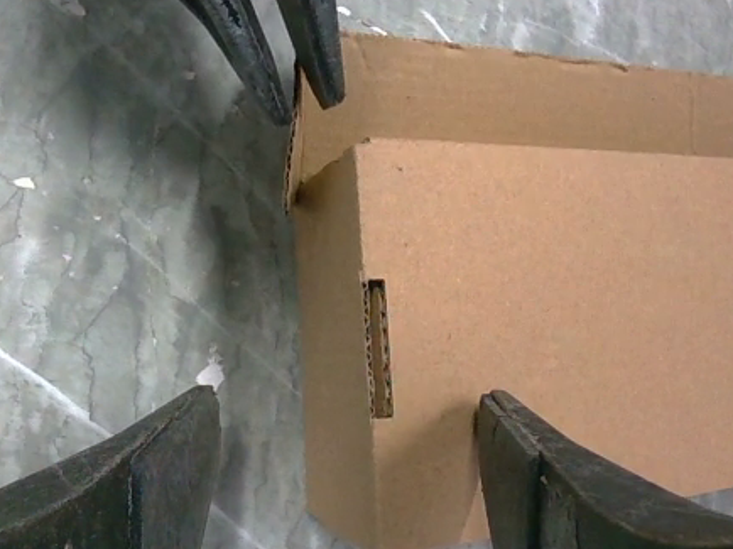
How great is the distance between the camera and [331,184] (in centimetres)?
15.9

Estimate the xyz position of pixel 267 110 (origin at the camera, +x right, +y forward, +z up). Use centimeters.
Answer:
(-2.3, 15.5, 3.7)

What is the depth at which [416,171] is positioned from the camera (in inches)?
5.85

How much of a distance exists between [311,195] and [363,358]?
51 mm

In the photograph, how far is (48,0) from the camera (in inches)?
6.94

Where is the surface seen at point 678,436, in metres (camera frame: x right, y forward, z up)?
(0.082, 0.170, -0.042)

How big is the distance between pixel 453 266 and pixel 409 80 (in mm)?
78

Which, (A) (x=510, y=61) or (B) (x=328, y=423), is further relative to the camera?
(A) (x=510, y=61)

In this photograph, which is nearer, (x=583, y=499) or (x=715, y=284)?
(x=583, y=499)

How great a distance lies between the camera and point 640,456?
16.5cm

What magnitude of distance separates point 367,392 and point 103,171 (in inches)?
3.67

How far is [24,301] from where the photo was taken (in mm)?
166

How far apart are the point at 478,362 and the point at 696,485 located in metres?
0.075

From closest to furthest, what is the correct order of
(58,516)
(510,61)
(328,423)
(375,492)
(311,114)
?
1. (58,516)
2. (375,492)
3. (328,423)
4. (311,114)
5. (510,61)

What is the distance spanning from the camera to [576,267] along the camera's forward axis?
0.533 feet

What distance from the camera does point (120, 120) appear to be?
180 millimetres

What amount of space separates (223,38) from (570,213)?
0.292 ft

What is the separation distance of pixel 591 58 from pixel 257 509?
0.190 meters

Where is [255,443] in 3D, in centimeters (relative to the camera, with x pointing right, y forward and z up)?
(-3.1, 18.3, -4.7)

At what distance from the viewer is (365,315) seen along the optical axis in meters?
0.142

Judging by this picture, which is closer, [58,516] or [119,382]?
[58,516]

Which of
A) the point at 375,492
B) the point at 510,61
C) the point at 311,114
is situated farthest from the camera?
the point at 510,61

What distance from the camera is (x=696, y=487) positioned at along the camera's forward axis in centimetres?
17.1
